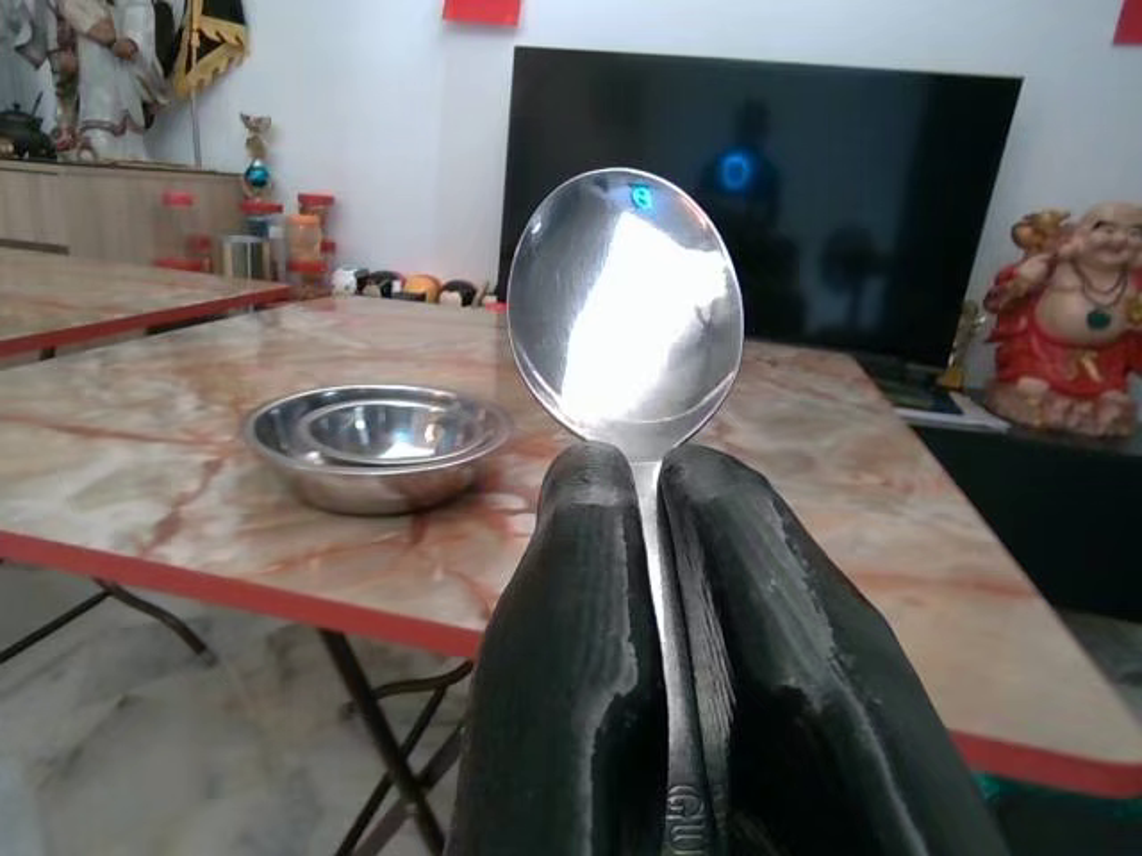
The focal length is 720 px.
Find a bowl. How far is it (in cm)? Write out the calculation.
Pixel: (327, 482)
Edge pixels: (254, 450), (493, 450)
Size in pixels = 493 − 254 = 239 px
True size ≈ 14.5 cm
Distance from the camera = focal length × true size ÷ size in pixels = 720 × 14.5 ÷ 239 = 43.7 cm
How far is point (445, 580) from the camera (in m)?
0.395
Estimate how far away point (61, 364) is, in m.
0.768
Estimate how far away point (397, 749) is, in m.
0.699
